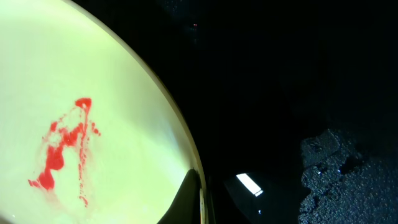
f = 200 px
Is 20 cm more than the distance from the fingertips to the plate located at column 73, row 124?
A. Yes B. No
A
